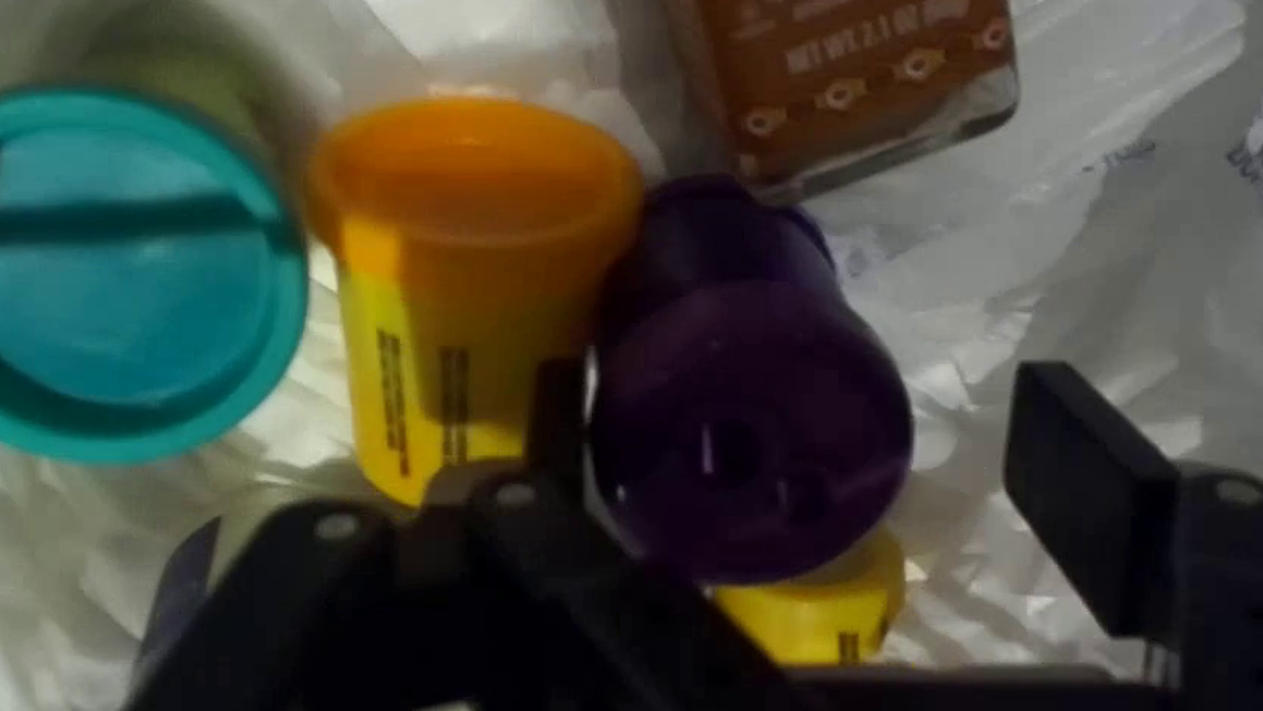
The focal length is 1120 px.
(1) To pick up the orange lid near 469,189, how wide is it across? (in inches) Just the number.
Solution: 1.9
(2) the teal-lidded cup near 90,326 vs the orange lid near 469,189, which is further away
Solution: orange lid
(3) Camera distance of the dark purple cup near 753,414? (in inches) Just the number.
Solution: 6.0
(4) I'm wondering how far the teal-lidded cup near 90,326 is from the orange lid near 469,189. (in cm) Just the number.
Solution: 5.4
